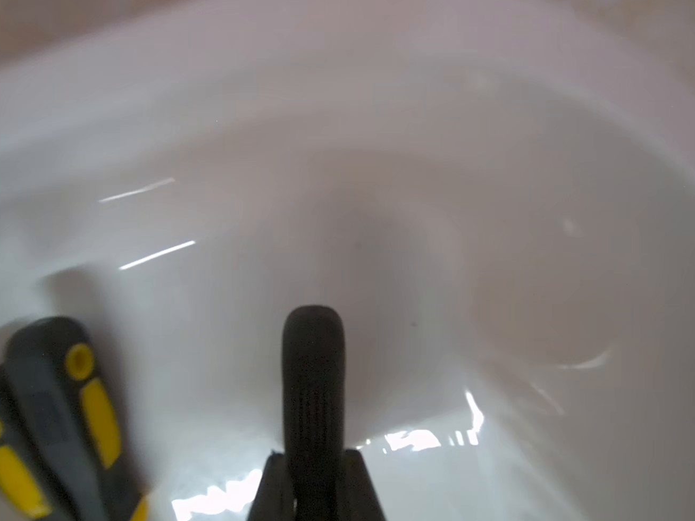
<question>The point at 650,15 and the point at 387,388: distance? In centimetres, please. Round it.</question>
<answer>11</answer>
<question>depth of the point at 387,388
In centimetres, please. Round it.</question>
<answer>10</answer>
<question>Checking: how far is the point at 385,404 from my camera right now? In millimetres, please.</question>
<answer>103</answer>
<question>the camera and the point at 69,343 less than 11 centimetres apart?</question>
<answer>Yep.</answer>
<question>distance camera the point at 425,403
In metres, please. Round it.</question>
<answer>0.10</answer>
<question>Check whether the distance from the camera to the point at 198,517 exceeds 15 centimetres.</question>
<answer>Nope.</answer>
